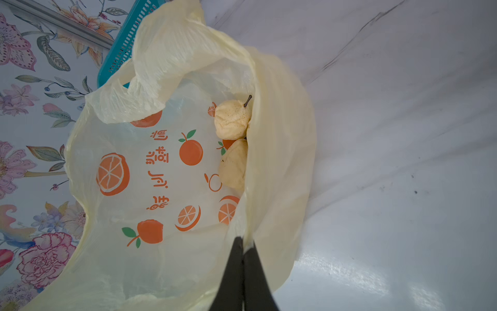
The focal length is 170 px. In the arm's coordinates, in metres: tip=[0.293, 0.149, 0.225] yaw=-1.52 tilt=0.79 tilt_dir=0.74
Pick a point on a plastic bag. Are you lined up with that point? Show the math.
Plastic bag: pixel (147, 260)
Spot straight below the gripper: (317, 198)
Offset right in the picture ~ -0.182 m
Offset up in the picture ~ -0.071 m
Picture right, in the arm's axes = (cos(yaw), sin(yaw)) = (cos(-1.52), sin(-1.52)) = (0.051, -0.999)
Picture up, in the arm's axes = (-sin(yaw), cos(yaw)) = (0.999, 0.051)
Move = offset right * picture right + offset up * picture up = -0.182 * (0.051, -0.999) + (-0.071) * (0.999, 0.051) = (-0.080, 0.178) m
Target = tip + move = (0.293, 0.149) + (-0.080, 0.178) = (0.213, 0.327) m
Distance to move = sqrt((-0.080)**2 + 0.178**2) = 0.195 m
Lined up (within 0.02 m)? 0.195 >= 0.02, so no
